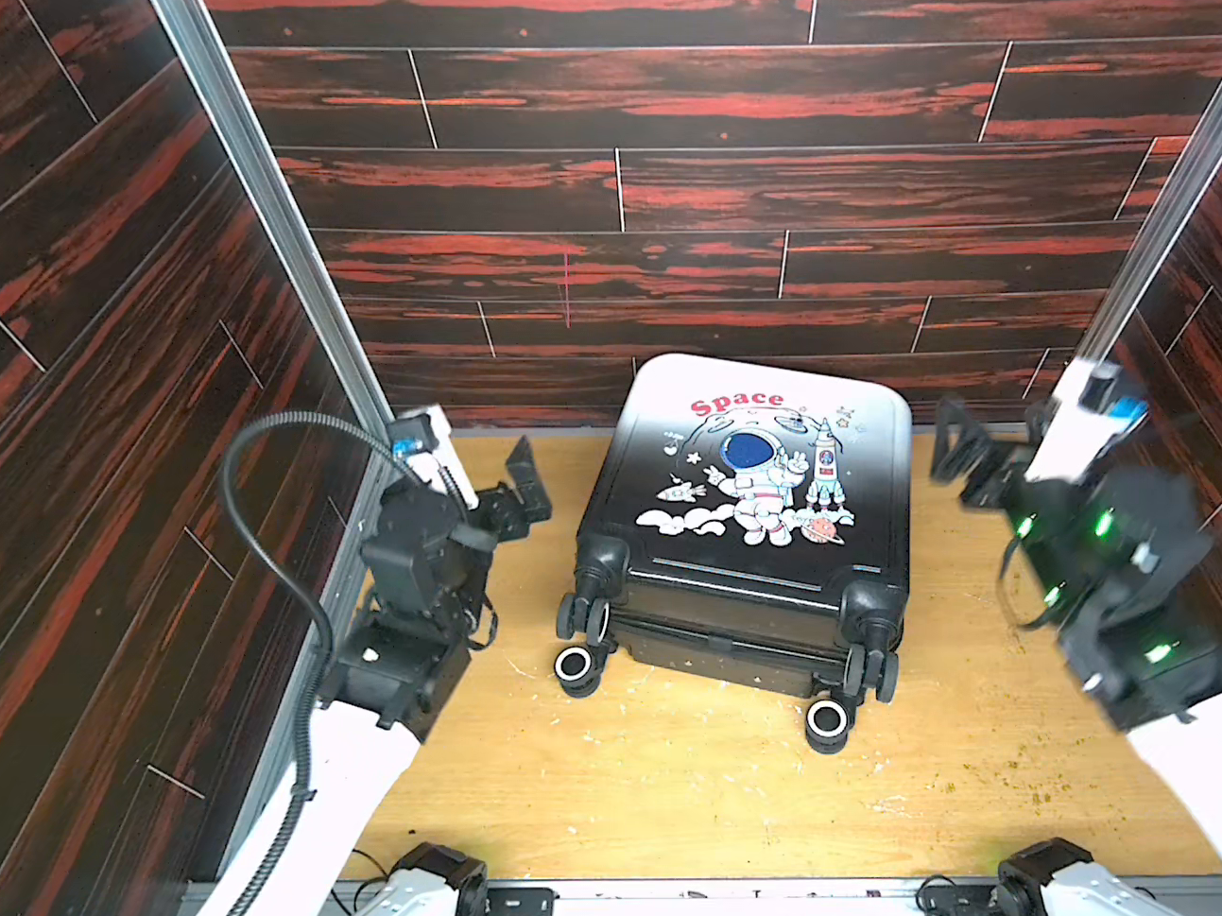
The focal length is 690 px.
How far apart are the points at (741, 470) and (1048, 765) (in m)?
0.531
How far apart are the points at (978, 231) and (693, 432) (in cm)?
49.2
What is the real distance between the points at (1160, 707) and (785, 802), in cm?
49.2
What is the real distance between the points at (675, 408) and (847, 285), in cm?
33.0
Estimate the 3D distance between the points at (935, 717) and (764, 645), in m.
0.276
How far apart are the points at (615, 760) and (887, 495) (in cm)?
47.1
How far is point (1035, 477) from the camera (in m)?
0.548
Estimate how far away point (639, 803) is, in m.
0.841
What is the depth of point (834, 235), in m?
0.956
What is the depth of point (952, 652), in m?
0.959
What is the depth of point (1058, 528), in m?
0.525
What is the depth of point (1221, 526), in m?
0.860
